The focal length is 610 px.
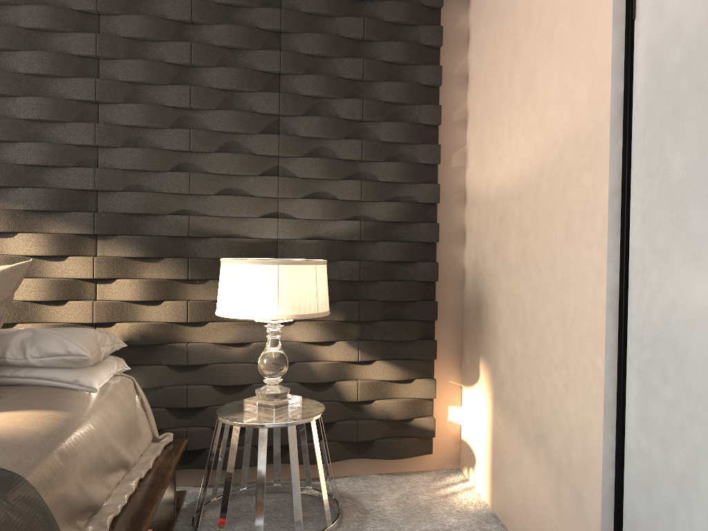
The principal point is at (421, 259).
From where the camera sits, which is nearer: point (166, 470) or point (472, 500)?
point (166, 470)

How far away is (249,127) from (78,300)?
110 cm

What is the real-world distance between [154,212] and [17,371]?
34.0 inches

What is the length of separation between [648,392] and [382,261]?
64.7 inches

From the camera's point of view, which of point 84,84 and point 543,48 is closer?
point 543,48

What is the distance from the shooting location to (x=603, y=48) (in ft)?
5.95

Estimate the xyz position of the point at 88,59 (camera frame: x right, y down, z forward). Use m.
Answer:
(-1.49, -0.90, 2.74)

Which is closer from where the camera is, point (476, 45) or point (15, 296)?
point (15, 296)

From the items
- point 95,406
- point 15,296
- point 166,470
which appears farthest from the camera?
point 15,296

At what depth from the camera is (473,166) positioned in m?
3.08

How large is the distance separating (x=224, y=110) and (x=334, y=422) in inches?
62.4

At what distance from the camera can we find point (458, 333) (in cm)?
322

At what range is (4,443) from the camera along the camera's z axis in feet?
5.55

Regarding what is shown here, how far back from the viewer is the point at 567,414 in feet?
6.60

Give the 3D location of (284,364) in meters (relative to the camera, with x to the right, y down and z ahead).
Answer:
(-0.56, 0.43, 2.52)

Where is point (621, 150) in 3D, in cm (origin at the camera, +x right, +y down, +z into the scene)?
(59, -32, 178)

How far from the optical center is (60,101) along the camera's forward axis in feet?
8.81

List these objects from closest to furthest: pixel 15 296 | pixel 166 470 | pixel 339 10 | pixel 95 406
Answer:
pixel 95 406 → pixel 166 470 → pixel 15 296 → pixel 339 10

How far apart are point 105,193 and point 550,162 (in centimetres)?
199

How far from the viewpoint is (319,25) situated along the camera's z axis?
297 cm

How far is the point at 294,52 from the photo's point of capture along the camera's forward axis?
2918 millimetres

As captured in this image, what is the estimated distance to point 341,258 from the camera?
9.84 ft

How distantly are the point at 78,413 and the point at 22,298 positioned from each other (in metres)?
0.90
